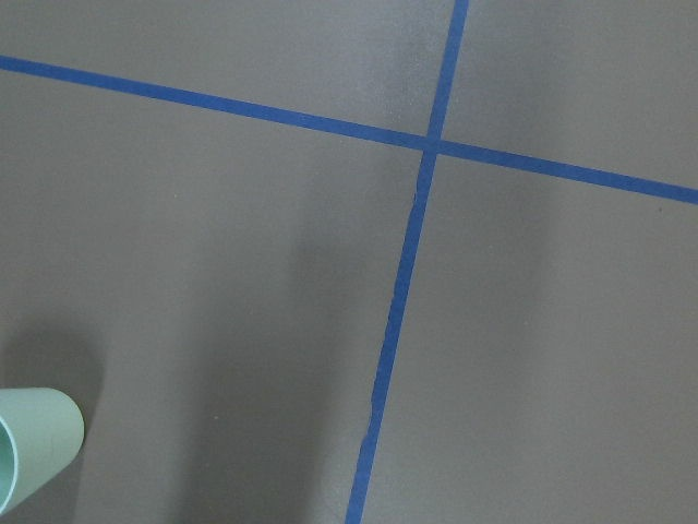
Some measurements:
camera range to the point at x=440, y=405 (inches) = 13
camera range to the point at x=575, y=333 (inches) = 13
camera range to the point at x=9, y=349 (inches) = 14
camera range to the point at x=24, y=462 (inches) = 10
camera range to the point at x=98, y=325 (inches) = 14
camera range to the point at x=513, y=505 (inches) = 13
